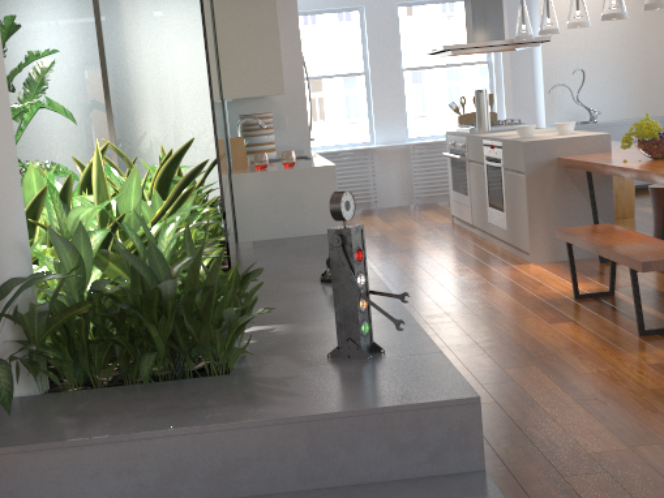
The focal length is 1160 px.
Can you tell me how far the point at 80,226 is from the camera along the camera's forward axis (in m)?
3.92

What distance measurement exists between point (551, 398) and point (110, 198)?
6.39 feet

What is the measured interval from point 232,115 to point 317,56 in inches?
116

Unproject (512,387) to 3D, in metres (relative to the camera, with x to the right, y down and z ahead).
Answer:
(0.74, 0.57, 4.74)

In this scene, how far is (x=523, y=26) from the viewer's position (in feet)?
29.7

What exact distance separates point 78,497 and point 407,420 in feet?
3.11

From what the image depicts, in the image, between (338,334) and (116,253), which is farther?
(116,253)

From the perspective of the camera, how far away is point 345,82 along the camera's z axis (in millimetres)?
12600

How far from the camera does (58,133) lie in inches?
314

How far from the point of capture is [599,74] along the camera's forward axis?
479 inches

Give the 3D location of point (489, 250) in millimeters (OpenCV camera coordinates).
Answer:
(1183, 17, 8701)

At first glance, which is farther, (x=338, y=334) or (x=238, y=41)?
(x=238, y=41)

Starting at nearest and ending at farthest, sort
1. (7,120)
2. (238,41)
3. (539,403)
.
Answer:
1. (7,120)
2. (539,403)
3. (238,41)

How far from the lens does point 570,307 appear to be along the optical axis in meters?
6.31

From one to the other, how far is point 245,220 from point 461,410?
14.3ft

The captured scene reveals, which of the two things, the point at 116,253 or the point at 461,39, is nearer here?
the point at 116,253

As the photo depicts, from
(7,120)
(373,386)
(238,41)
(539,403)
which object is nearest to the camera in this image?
(373,386)

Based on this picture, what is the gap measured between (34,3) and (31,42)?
0.26 m

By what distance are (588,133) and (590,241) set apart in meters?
2.21

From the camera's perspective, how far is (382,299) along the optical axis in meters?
4.96

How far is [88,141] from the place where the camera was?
7996 millimetres

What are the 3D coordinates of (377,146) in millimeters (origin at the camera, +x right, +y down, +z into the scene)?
(486, -1087, 12420)

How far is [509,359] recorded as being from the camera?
524 cm
